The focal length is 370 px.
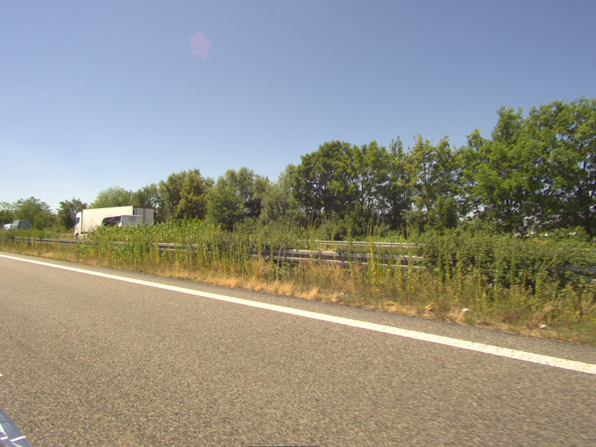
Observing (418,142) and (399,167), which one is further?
(399,167)

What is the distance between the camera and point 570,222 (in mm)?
25402

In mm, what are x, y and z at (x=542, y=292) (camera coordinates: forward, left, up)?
(5649, -3595, -989)

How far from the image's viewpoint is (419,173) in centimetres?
3139

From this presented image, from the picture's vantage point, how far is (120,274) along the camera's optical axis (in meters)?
11.2

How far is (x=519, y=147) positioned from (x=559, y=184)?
349 centimetres

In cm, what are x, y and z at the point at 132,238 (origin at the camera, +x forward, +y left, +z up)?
(1474, 669, -58)

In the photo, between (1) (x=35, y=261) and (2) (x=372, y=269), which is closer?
(2) (x=372, y=269)

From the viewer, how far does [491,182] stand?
27342 millimetres

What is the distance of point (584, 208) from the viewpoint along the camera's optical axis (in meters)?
24.6

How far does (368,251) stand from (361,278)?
624 millimetres

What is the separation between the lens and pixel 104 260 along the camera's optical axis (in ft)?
49.8

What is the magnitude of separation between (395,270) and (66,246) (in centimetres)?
1841

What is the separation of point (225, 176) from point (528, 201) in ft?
113

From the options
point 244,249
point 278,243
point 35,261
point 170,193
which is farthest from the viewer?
point 170,193

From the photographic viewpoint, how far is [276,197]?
40.7 meters

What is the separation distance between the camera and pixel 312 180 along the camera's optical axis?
3710 centimetres

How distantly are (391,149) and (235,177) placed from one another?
67.7 feet

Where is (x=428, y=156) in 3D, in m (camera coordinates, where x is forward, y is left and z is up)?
(32.34, -11.16, 5.58)

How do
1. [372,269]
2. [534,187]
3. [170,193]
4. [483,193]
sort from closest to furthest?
1. [372,269]
2. [483,193]
3. [534,187]
4. [170,193]

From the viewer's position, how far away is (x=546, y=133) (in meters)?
25.5

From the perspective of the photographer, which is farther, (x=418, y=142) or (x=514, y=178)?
(x=418, y=142)

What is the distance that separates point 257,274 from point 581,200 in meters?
25.2
